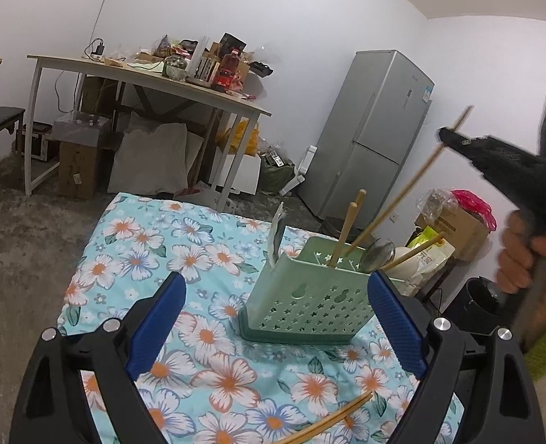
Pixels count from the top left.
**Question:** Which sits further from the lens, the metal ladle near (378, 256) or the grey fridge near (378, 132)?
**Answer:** the grey fridge

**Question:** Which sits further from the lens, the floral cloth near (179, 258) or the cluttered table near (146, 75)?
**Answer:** the cluttered table

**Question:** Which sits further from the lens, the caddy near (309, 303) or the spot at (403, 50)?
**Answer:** the spot at (403, 50)

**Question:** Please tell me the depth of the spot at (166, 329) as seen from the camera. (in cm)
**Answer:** ~8.9 cm

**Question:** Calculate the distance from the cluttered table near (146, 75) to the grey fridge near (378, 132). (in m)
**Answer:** ~1.764 m

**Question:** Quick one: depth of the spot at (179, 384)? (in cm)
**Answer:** ~19.9 cm

